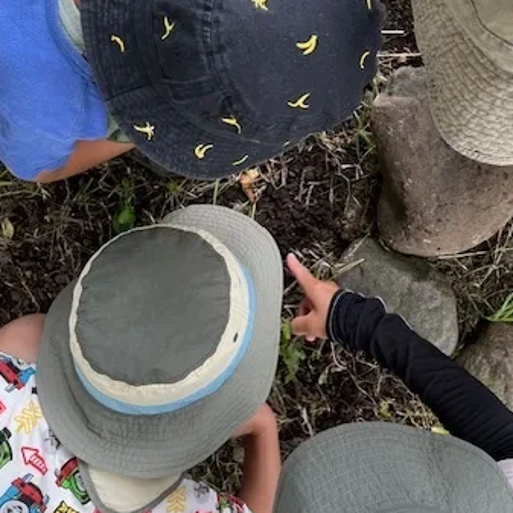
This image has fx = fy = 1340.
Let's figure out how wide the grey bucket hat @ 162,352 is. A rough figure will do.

0.3 m.

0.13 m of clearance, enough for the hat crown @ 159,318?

No.

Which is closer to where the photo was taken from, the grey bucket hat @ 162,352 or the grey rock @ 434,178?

The grey bucket hat.

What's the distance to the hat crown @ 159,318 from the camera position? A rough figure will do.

1.2 m.

